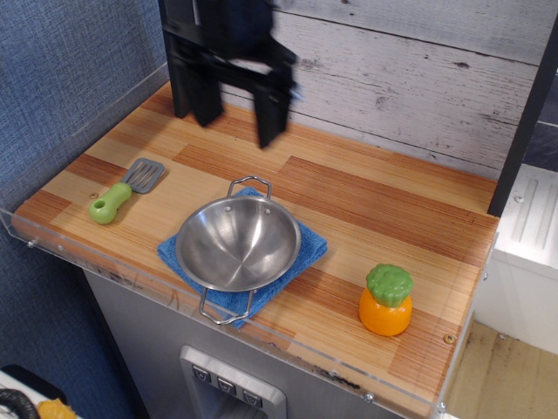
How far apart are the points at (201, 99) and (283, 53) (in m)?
0.081
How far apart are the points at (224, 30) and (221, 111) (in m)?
0.089
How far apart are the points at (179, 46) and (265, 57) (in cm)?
7.8
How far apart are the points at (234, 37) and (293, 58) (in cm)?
3.9
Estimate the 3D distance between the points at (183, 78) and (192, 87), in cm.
0.9
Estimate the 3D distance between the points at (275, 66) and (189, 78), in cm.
6.5
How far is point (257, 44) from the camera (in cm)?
34.3
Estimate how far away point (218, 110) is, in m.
0.403
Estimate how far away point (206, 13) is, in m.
0.326
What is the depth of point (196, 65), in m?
0.367
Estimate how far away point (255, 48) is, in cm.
33.9
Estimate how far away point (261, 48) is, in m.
0.338
